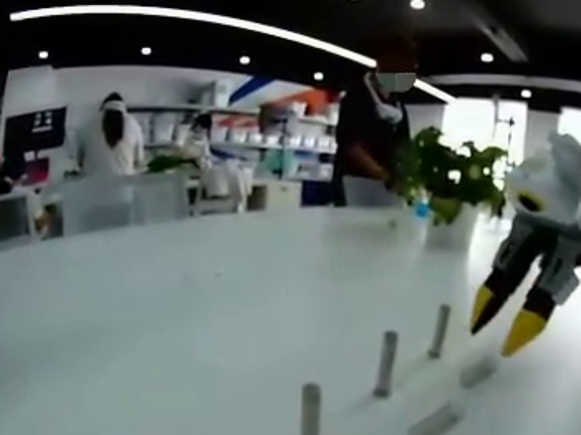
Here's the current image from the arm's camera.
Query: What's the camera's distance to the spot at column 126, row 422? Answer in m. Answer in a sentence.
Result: The camera is 0.217 m from the spot at column 126, row 422.
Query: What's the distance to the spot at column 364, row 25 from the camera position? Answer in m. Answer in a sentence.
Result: It's about 4.171 m away.
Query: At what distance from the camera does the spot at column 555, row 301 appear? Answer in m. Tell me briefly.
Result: Looks like 0.231 m.
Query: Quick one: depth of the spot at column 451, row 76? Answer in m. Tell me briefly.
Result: 5.109 m or so.
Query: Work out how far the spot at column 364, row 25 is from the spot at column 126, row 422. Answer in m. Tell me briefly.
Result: Best guess: 4.933 m.
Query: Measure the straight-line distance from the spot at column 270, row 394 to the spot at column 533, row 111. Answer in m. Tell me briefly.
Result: approx 5.620 m
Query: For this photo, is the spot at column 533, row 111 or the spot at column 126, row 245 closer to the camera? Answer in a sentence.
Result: It looks like the spot at column 126, row 245 is nearer.
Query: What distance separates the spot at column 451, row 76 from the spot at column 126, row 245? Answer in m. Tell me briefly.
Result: About 5.774 m.
